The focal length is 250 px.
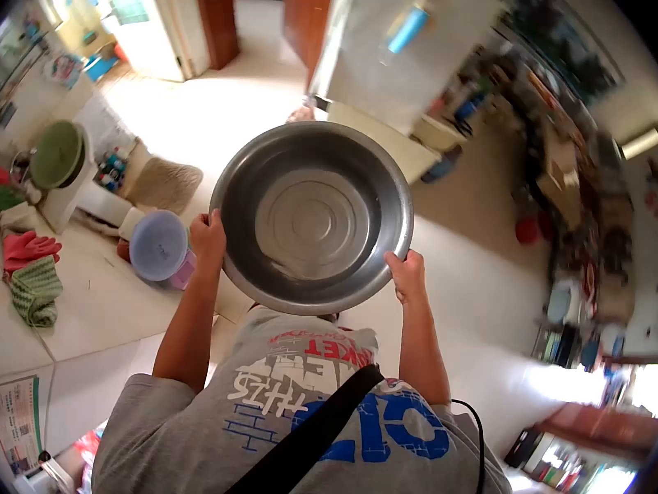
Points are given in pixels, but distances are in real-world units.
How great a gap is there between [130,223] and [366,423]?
4.234ft

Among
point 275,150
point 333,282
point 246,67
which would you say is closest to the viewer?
point 275,150

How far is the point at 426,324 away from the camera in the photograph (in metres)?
0.408

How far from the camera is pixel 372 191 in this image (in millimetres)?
597

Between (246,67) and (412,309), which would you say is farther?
(246,67)

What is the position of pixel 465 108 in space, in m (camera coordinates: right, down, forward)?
(0.565, -0.563, 0.815)

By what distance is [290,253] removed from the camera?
58.6 centimetres

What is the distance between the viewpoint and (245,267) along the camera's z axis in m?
0.575

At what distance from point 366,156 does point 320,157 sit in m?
0.101

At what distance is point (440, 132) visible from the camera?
0.838m

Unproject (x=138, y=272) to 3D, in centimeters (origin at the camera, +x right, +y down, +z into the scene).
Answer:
(-84.2, 11.0, 88.8)

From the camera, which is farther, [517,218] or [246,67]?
[517,218]

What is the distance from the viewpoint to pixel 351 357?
1.163 ft

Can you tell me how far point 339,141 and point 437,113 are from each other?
59.0cm

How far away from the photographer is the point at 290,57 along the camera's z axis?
1.632 metres

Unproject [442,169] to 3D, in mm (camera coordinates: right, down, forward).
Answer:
(722, -490, 1440)

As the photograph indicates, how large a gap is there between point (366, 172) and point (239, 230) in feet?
1.090

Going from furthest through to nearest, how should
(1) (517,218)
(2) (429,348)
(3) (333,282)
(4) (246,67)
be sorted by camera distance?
1. (1) (517,218)
2. (4) (246,67)
3. (3) (333,282)
4. (2) (429,348)

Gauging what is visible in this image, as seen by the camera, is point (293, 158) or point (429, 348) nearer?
point (429, 348)

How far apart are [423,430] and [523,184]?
228.3cm

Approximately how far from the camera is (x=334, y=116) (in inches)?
39.88

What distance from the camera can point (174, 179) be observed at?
130.0 centimetres

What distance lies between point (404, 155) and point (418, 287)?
2.652 ft
